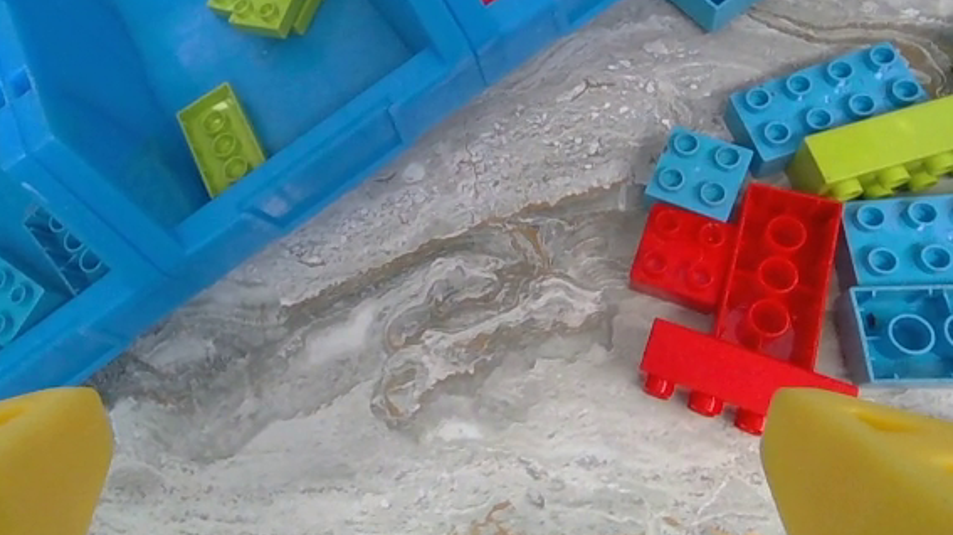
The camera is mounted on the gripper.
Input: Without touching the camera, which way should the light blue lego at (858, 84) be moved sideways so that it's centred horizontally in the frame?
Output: left
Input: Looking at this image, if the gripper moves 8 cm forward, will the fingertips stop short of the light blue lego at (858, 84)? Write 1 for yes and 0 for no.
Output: 1
